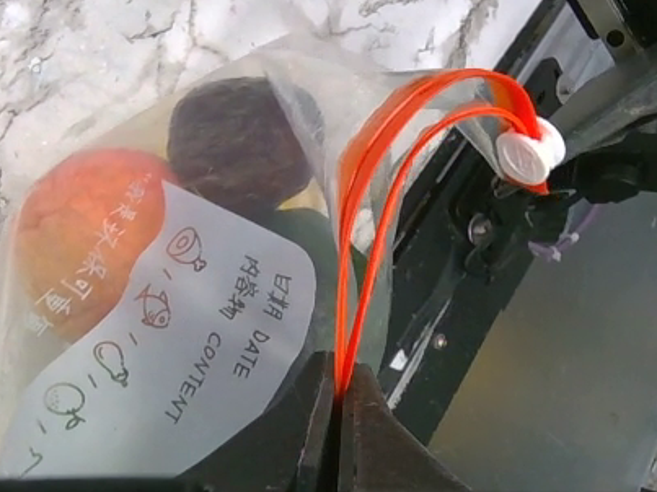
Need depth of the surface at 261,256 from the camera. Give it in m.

0.170m

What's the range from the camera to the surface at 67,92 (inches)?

12.8in

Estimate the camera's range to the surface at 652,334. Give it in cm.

74.2cm

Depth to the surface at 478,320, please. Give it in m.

0.527m

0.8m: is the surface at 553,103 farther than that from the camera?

No

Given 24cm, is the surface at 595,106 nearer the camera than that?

Yes

